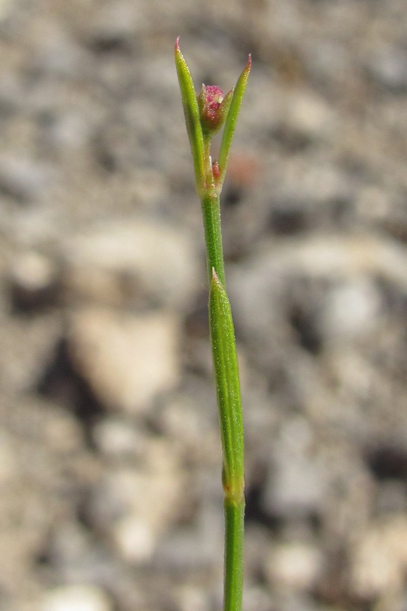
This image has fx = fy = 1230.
<question>Measure how far the out-of-focus stone at (x=132, y=265) and the flower bud at (x=213, y=108) are from each other. In meters, please. Roughly is fine. Leave out the unit.</question>
<answer>0.11</answer>
<question>Distance of the out-of-focus stone at (x=132, y=265) from the lens? In meters, please. Roughly is fine. Leave out the unit.</question>
<answer>0.19</answer>
<question>Estimate how far from the lens the leaf pair at (x=209, y=122) is. In meters, please. Roughly is fine. Leave out the unit.</question>
<answer>0.08</answer>
